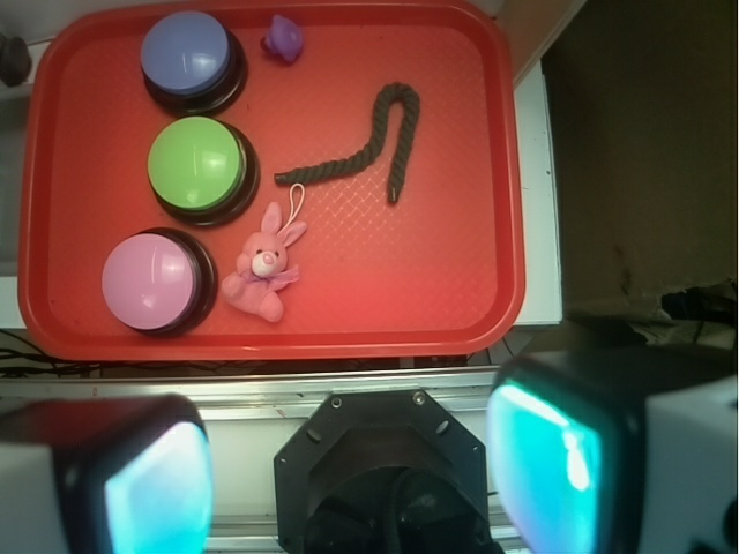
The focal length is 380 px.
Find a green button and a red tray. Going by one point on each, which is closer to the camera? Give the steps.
Green button: at (196, 161), depth: about 27.5 cm
Red tray: at (413, 277), depth: about 30.9 cm
Compare the depths: 27.5 < 30.9
Answer: green button
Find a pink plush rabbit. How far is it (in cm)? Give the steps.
Pixel: (249, 289)
Edges: (245, 311), (295, 221)
Size in the image = sqrt((295 - 245)^2 + (311 - 221)^2) = 103 px
Real size: about 8.0 cm
Distance from the camera = focal length * real size / size in the image = 380 * 8.0 / 103 = 29.5 cm
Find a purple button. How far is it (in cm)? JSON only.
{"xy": [186, 46], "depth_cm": 28.4}
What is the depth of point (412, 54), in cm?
32.6
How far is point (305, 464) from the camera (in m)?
0.258
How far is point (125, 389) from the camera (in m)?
0.289
